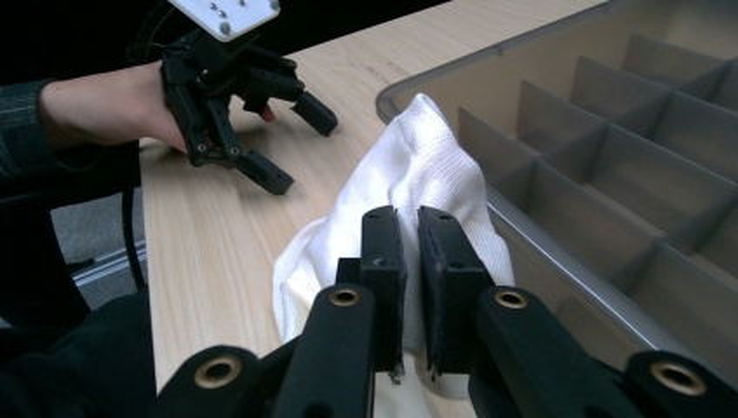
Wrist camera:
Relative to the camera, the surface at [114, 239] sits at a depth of 122.2 cm.
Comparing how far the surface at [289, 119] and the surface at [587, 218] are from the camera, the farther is the surface at [289, 119].
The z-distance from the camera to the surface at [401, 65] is 43.2 cm.
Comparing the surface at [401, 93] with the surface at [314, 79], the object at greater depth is the surface at [314, 79].
